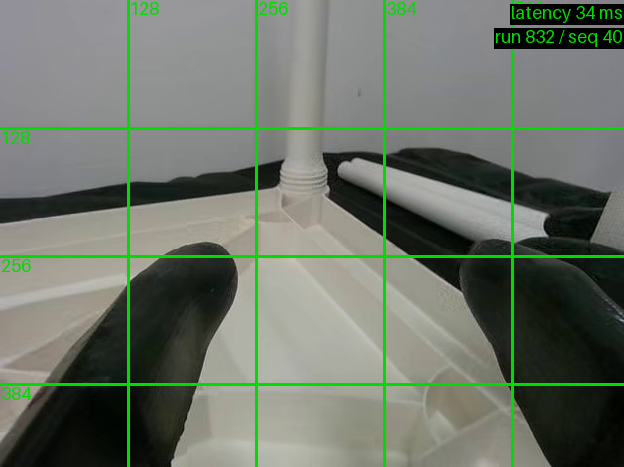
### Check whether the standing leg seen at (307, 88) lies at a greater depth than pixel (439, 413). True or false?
true

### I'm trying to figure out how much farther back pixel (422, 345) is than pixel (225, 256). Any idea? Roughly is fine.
158mm

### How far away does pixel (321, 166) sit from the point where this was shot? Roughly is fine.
418mm

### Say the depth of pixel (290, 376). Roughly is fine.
252mm

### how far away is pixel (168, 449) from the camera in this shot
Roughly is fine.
67mm

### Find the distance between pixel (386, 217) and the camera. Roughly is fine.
456mm

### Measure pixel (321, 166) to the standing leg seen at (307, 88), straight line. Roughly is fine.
80mm

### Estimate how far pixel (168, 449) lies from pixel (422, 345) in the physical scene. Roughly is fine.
211mm

